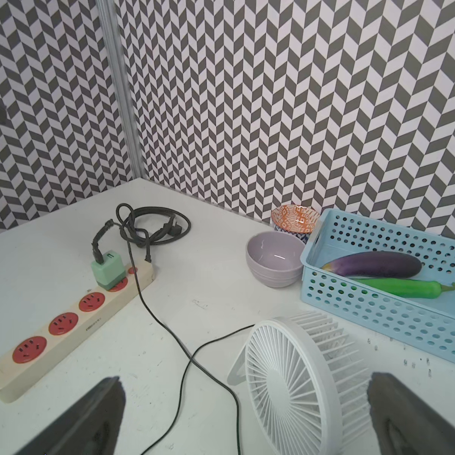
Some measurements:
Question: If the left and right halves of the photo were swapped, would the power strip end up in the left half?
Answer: No.

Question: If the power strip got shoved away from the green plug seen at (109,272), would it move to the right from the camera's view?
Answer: No.

